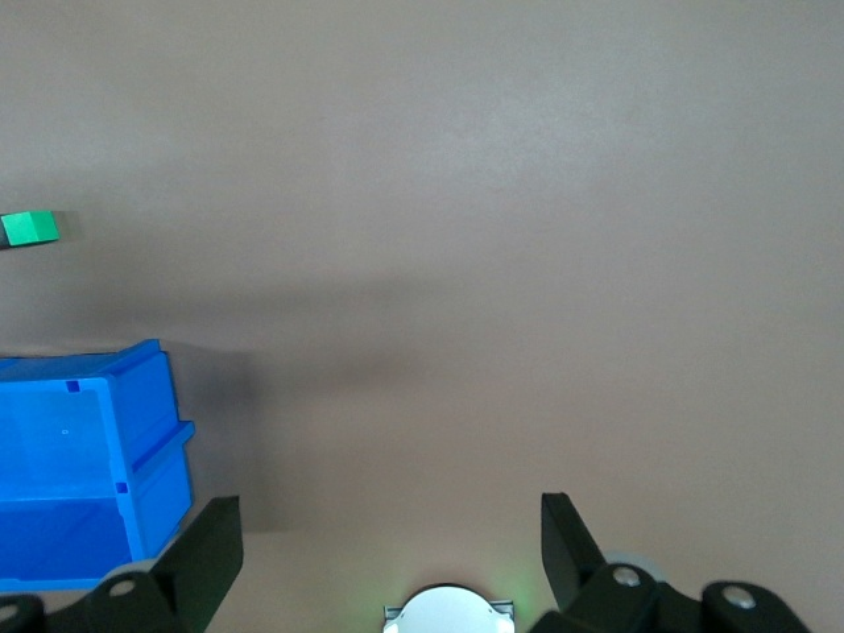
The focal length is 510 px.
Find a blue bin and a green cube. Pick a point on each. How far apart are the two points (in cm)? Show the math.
Blue bin: pixel (95, 482), depth ≈ 70.7 cm
Green cube: pixel (28, 227), depth ≈ 58.8 cm
Gap in the image plane ≈ 33.5 cm
Depth gap = 70.7 - 58.8 = 11.9 cm
Straight-line distance = √(gap in the image plane² + depth gap²) = √(33.5² + 11.9²) = 35.6 cm
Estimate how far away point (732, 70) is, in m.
0.556
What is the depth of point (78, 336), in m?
0.661
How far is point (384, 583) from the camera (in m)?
0.733
